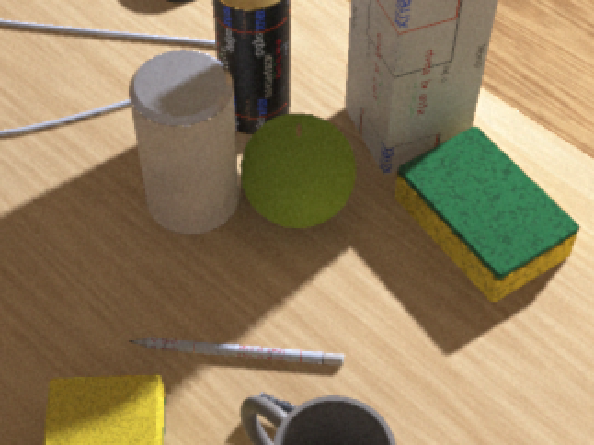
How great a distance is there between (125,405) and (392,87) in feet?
0.887

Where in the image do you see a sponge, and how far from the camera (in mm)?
[486,212], 758 mm

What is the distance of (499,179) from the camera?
0.775 meters

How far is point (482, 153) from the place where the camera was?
78.9 centimetres

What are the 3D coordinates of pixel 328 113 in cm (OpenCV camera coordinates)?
(2.4, -8.4, 85.8)

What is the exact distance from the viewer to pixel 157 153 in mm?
719

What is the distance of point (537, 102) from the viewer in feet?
6.276

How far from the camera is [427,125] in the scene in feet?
2.604

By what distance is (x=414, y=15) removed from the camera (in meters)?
0.699

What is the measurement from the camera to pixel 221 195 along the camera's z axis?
763 millimetres

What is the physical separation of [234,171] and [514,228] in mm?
192

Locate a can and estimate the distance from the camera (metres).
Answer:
[254, 37], 0.758 metres

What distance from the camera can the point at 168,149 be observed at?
2.335 ft

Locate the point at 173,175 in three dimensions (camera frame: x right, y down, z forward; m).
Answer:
(-0.080, -0.031, 0.732)
